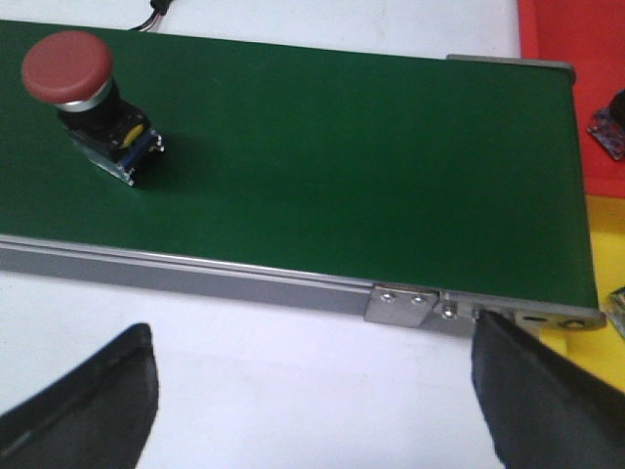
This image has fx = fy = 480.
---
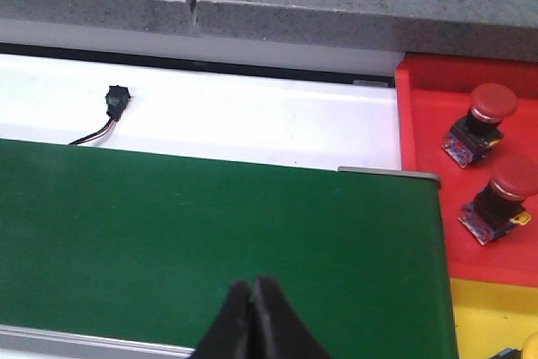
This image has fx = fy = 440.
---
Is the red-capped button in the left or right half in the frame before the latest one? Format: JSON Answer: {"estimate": "left"}
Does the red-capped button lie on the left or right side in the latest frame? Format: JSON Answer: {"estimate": "right"}
